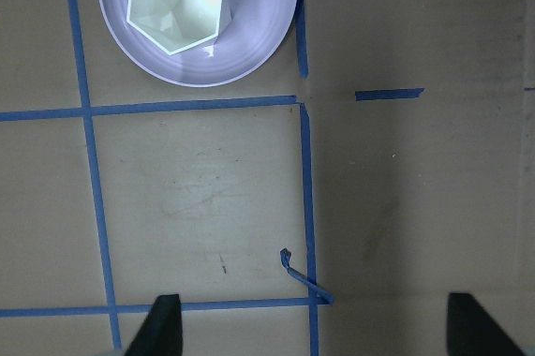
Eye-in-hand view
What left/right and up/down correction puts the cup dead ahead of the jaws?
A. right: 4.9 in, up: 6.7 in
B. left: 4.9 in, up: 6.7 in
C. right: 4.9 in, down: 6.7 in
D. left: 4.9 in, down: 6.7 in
B.
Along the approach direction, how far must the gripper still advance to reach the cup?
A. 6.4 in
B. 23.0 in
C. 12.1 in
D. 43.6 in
C.
